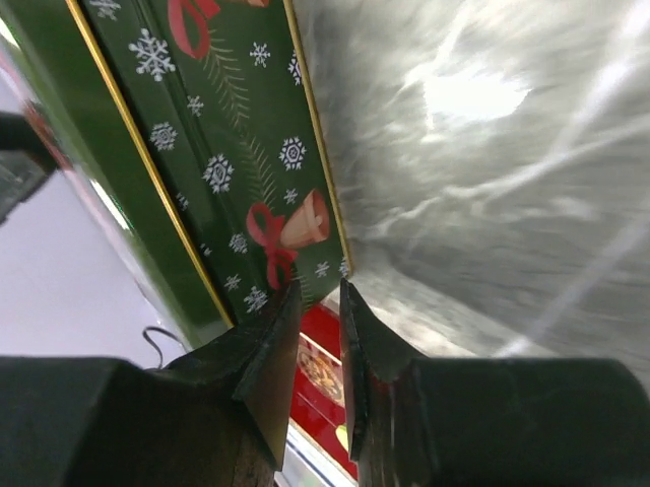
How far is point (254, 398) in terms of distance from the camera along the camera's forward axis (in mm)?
84

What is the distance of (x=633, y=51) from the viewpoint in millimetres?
68

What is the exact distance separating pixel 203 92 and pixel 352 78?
0.141ft

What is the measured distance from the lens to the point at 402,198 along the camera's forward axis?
12.8cm

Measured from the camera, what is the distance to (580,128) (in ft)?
0.263

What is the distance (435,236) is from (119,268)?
774mm

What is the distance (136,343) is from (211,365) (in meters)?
0.890

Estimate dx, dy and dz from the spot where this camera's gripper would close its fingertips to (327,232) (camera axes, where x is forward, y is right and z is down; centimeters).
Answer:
(0.5, 0.3, -2.2)

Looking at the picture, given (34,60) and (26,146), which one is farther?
(26,146)

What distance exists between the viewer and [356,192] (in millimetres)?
143

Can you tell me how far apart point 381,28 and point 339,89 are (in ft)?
0.082

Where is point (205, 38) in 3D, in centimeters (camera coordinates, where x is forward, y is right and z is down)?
(10.9, -3.5, -5.6)

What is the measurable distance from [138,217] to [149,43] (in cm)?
4.7

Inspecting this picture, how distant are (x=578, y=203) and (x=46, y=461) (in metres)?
0.100

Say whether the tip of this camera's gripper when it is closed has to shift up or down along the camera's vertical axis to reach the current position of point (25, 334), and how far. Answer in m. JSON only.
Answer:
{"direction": "down", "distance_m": 0.142}

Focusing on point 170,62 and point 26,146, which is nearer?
point 170,62

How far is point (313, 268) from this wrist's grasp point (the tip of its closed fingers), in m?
0.011

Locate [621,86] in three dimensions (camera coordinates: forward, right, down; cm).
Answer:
(7.2, 5.3, -2.8)

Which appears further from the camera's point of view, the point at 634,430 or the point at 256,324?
the point at 256,324

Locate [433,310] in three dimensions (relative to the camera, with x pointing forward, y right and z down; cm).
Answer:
(15.0, 3.8, 2.6)

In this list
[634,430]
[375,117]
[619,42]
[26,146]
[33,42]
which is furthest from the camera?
[26,146]

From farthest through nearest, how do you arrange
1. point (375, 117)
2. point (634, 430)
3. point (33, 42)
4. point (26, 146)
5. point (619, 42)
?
point (26, 146) > point (375, 117) > point (33, 42) > point (619, 42) > point (634, 430)

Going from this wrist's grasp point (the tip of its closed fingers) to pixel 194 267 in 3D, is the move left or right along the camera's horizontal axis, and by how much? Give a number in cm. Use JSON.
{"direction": "left", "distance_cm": 3.9}

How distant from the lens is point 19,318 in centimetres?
66.5

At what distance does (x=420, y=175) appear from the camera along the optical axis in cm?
11.8

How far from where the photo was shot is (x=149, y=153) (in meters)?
0.110

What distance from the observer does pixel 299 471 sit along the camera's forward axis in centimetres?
60.4
